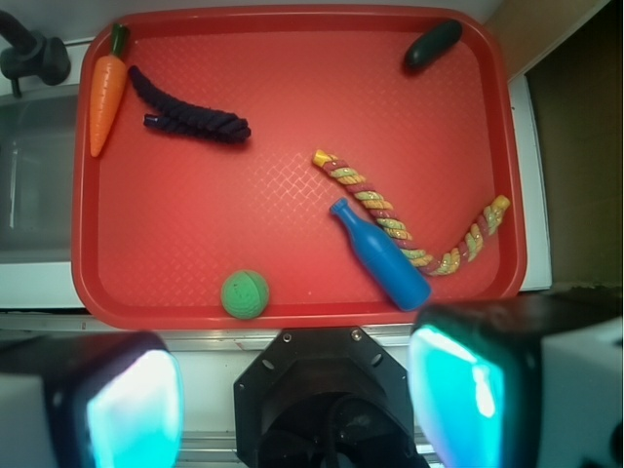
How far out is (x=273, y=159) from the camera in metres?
0.302

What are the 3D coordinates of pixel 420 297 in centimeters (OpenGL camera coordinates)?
(10.5, -5.0, -27.0)

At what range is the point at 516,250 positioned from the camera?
286mm

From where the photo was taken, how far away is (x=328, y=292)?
11.58 inches

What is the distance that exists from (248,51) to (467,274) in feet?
0.993

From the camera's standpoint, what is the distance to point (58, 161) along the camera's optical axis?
0.300 m

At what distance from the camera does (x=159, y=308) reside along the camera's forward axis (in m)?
0.289

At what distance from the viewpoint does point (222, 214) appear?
29.7cm

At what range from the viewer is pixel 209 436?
282 millimetres

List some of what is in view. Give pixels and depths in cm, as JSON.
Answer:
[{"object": "tray", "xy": [292, 284], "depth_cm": 29.4}]

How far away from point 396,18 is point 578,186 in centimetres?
23.5

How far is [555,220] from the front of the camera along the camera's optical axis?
0.987 ft

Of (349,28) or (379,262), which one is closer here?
(379,262)

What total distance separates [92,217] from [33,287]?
0.300ft

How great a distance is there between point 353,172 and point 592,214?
21.4 centimetres

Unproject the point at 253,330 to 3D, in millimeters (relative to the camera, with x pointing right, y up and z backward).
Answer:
(-39, -82, -289)
